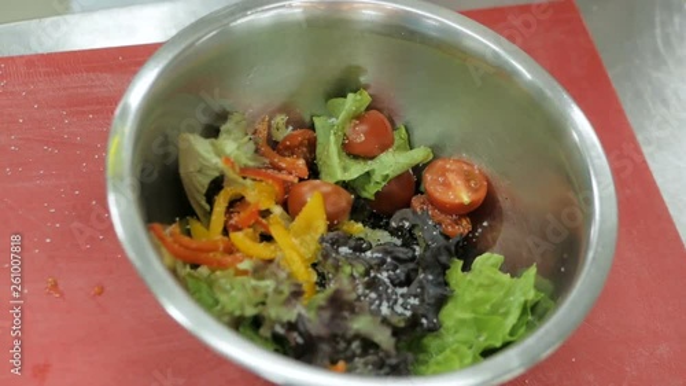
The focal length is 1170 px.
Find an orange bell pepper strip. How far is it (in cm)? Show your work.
Pixel: (195, 254)
Edge pixels: (148, 228), (235, 265)
Apparent size = √((235 − 148)² + (265 − 228)²) = 95 px
True size ≈ 4.2 cm
Depth = focal length × true size ÷ apparent size = 1170 × 4.2 ÷ 95 = 51.7 cm
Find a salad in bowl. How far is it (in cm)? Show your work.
Pixel: (343, 243)
Edge pixels: (181, 180), (541, 320)
Apparent size = √((541 − 181)² + (320 − 180)²) = 386 px
True size ≈ 17.9 cm
Depth = focal length × true size ÷ apparent size = 1170 × 17.9 ÷ 386 = 54.3 cm
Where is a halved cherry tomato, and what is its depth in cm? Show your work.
Pixel: (454, 186)
Edge pixels: (424, 173), (485, 197)
Apparent size = √((485 − 424)² + (197 − 173)²) = 66 px
True size ≈ 3.2 cm
Depth = focal length × true size ÷ apparent size = 1170 × 3.2 ÷ 66 = 56.7 cm
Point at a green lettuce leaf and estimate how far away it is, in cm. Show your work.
Pixel: (479, 315)
Edge pixels: (415, 372), (534, 265)
Apparent size = √((534 − 415)² + (372 − 265)²) = 160 px
True size ≈ 7.3 cm
Depth = focal length × true size ÷ apparent size = 1170 × 7.3 ÷ 160 = 53.4 cm
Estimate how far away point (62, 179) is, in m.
0.612
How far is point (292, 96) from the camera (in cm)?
60.4
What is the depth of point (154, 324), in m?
0.571
